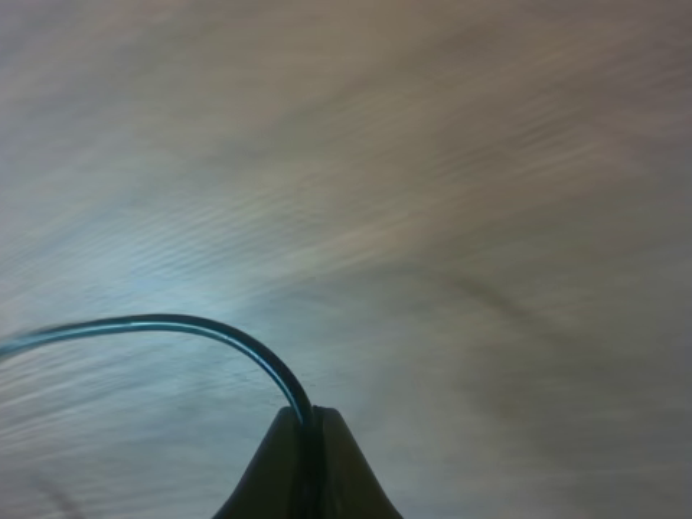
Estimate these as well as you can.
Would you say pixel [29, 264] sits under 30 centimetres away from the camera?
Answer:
Yes
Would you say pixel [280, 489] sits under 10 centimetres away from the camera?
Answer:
Yes
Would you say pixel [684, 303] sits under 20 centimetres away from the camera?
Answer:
Yes
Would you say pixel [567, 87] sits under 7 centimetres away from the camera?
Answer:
No
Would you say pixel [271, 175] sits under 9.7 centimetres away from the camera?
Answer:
No
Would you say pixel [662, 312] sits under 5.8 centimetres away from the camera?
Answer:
No
